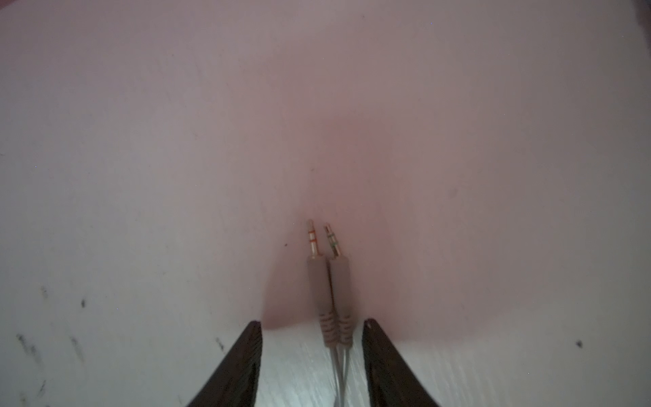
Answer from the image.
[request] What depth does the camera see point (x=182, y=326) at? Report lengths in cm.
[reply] 10.6
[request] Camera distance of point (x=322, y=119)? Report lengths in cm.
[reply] 10.0
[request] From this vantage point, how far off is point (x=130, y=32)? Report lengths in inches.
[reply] 4.3
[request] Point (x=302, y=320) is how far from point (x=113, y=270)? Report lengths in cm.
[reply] 9.3
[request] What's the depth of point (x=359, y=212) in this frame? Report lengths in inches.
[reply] 3.9
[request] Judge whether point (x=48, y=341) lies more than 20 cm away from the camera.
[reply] No
